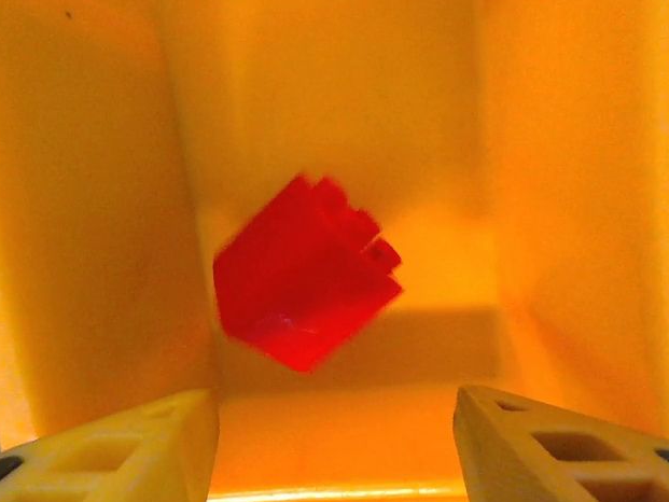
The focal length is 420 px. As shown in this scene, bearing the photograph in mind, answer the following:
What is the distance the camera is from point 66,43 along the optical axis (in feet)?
0.306

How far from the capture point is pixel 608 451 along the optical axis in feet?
0.218

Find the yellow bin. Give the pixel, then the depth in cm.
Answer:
[86, 207], 9.5 cm

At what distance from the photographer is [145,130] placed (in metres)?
0.122

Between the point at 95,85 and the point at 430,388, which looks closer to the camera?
the point at 95,85

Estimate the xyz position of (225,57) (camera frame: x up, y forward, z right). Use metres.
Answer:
(0.062, 0.134, -0.035)

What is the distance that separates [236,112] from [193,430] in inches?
3.91

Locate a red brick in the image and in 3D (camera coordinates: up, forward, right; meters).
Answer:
(306,274), at (-0.006, 0.115, -0.008)

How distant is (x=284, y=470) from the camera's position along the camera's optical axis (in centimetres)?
11.9

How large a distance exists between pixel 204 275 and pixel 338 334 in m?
0.056

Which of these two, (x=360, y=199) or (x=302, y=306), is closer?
(x=302, y=306)

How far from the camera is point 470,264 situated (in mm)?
139

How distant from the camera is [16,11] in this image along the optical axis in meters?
0.081

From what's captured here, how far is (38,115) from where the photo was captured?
8.3 centimetres

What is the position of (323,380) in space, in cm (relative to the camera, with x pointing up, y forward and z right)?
(-4.7, 15.2, -0.4)

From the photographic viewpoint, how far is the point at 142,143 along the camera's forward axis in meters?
0.120
